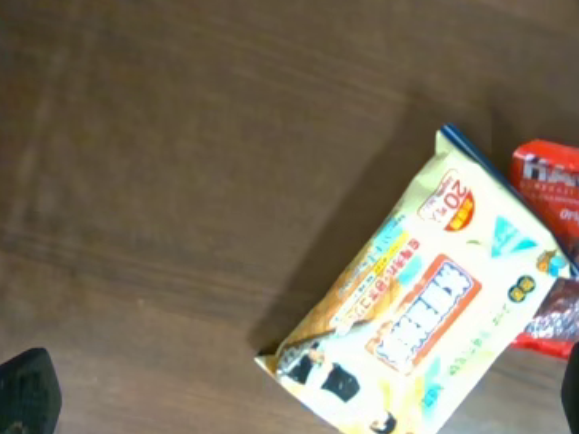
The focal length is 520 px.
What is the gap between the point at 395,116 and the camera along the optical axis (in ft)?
1.226

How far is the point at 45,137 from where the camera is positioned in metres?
0.365

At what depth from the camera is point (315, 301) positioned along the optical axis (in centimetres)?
38.2

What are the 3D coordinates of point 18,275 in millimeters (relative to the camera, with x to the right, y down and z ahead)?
(-189, 41, 371)

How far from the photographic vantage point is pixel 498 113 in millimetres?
376

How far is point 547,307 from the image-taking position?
35.3 centimetres

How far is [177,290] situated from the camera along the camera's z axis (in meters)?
0.377

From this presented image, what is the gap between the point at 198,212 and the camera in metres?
0.373

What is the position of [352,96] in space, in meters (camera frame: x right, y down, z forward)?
(0.046, -0.088, 0.372)

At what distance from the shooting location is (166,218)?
0.373 m

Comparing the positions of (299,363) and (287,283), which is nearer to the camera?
(299,363)

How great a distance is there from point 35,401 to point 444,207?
0.288 m

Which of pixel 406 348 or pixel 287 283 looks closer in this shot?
pixel 406 348

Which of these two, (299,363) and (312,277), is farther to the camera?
(312,277)

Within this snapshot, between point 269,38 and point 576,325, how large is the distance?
0.978 feet

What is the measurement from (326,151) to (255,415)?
20.0 cm

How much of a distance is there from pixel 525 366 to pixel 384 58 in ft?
0.847

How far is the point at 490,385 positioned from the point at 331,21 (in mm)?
298

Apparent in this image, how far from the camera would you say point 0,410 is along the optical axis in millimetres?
82

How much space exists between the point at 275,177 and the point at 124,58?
13.5 centimetres

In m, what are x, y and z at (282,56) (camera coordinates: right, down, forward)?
(-0.005, -0.116, 0.368)
